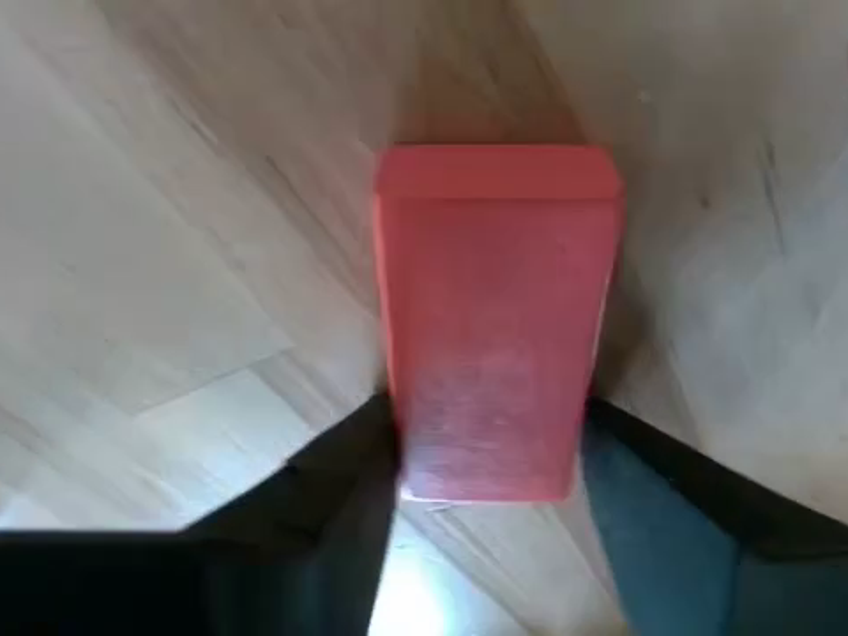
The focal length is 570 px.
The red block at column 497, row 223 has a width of 28 mm.
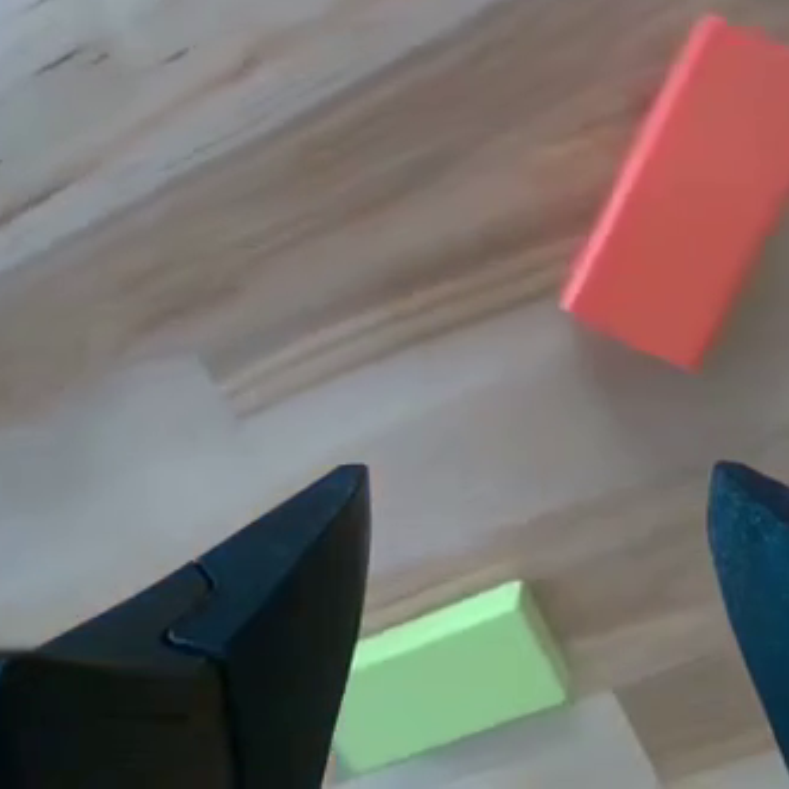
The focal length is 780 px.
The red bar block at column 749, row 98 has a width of 30 mm.
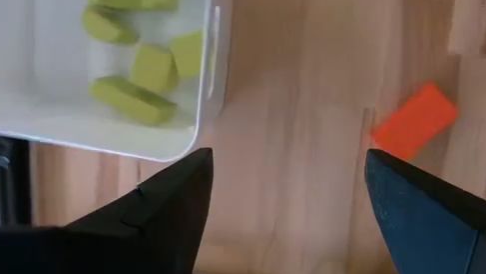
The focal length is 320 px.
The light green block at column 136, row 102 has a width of 23 mm.
